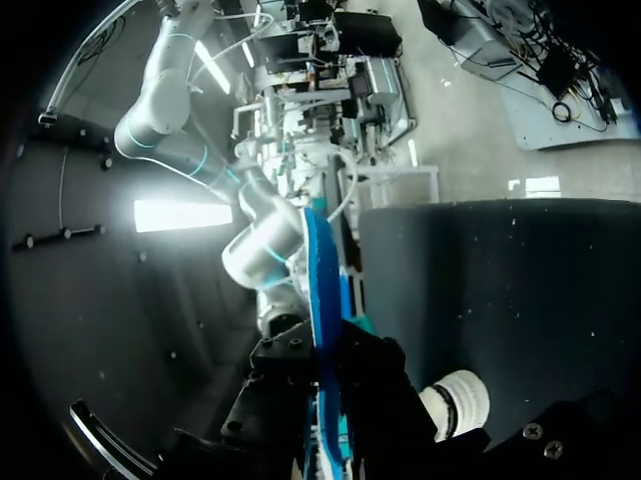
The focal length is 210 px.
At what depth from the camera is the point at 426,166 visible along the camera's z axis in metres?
1.258

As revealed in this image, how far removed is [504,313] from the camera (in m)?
0.118

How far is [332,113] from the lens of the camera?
136.00 inches

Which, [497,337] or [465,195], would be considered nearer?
[497,337]

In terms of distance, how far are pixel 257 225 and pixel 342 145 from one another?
3.314 metres

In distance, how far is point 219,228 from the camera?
495.2 centimetres

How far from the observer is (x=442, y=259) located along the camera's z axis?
0.217 metres

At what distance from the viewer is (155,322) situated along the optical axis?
212.2cm

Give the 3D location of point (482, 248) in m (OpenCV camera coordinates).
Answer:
(0.130, 0.001, 0.147)

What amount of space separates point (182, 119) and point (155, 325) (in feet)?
10.383

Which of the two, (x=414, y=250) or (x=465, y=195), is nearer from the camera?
(x=414, y=250)

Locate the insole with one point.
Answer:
[315,271]

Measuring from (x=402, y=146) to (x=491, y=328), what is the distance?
1939 millimetres

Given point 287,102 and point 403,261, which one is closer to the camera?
point 403,261

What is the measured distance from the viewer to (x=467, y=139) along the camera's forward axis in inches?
34.18

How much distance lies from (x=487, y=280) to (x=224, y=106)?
22.007ft

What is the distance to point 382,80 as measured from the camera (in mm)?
1304

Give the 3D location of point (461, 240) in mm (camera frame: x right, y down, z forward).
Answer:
(127, -7, 177)
